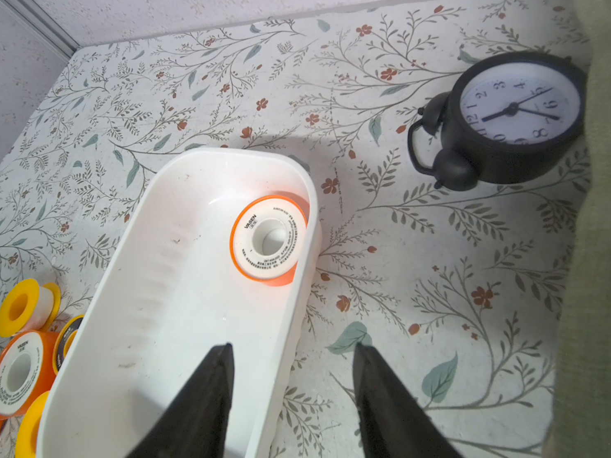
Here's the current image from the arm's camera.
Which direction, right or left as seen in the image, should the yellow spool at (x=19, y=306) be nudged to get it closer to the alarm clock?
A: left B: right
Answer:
B
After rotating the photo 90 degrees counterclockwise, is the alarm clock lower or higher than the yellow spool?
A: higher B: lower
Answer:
A
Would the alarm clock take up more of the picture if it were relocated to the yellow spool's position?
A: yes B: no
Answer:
B
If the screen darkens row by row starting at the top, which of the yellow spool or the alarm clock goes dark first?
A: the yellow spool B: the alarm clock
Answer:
B
